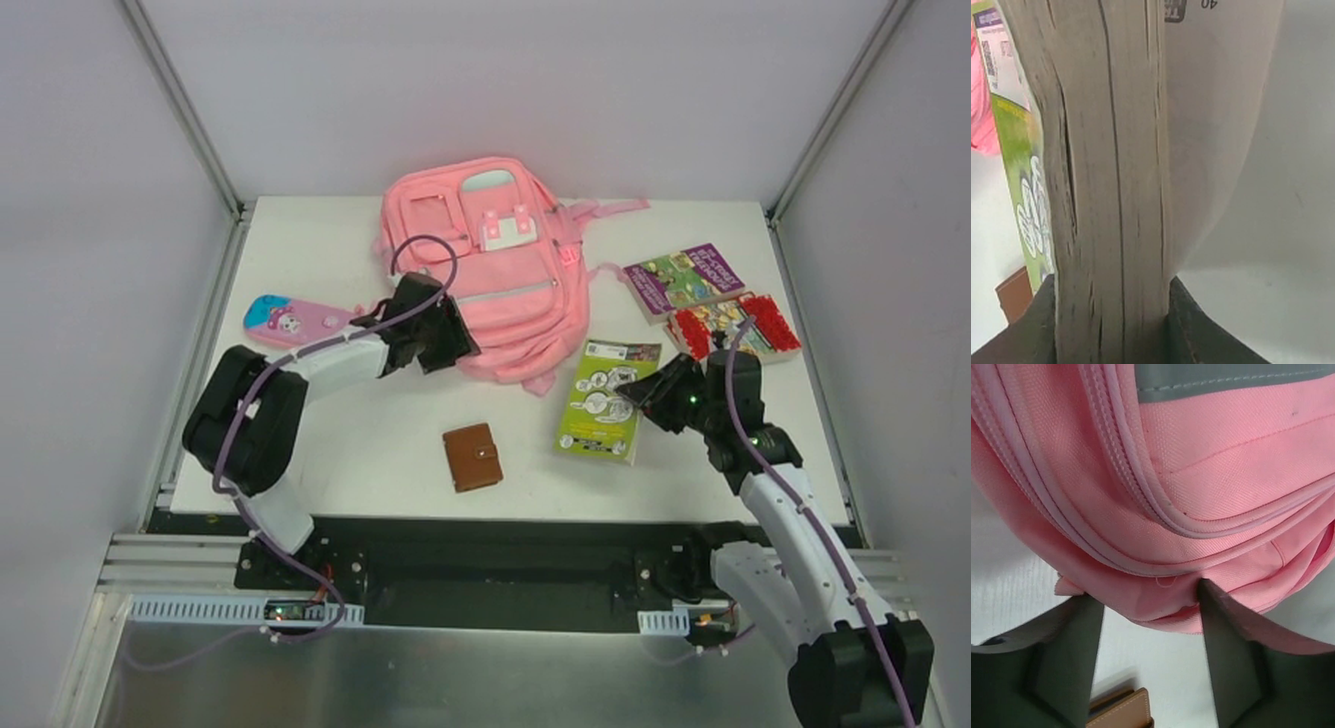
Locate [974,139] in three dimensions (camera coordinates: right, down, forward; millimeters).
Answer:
(-115, -27, 327)

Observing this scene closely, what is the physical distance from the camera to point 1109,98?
9.7 cm

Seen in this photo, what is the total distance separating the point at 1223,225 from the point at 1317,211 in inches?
2.04

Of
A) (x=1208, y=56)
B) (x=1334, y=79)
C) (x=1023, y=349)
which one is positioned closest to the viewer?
(x=1023, y=349)

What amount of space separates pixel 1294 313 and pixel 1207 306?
0.172ft

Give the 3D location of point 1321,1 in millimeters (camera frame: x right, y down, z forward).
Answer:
(68, -72, 219)

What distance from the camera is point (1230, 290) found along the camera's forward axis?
269 millimetres

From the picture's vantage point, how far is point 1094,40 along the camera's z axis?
0.309 ft

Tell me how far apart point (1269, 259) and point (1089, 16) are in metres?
0.183

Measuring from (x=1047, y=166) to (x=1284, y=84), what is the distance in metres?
0.162

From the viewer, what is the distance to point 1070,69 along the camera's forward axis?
3.68 inches

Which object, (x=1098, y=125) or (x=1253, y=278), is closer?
(x=1098, y=125)

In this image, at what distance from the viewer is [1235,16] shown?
13.2 cm

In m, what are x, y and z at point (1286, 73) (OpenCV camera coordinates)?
(0.058, -0.047, 0.233)

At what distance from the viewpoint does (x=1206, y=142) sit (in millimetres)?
137

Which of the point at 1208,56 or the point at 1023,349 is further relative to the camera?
the point at 1208,56

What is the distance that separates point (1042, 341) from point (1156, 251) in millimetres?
31

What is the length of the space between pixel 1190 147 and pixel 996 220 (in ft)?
1.049

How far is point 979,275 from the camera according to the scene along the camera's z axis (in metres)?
0.459

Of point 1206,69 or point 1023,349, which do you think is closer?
point 1023,349

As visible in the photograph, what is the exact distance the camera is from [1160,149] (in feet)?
0.344

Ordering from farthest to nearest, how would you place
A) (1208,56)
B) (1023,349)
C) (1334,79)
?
(1334,79), (1208,56), (1023,349)

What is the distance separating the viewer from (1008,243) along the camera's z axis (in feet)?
1.360
